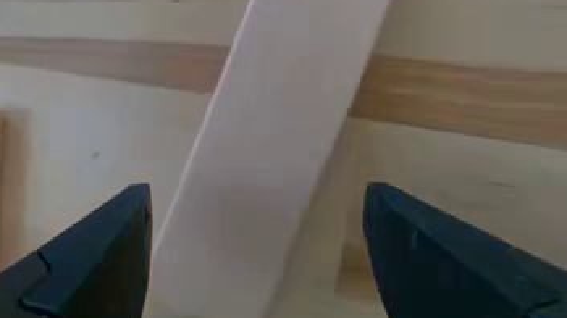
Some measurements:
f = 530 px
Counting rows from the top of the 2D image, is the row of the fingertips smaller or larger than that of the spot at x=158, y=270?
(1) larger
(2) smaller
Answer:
(2)
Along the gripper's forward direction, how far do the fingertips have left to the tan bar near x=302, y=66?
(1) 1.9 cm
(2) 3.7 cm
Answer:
(1)
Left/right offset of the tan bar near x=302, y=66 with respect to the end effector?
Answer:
0.9 cm right
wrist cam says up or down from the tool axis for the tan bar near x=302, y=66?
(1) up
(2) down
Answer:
(1)
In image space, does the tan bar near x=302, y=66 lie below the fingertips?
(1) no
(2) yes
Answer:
(1)
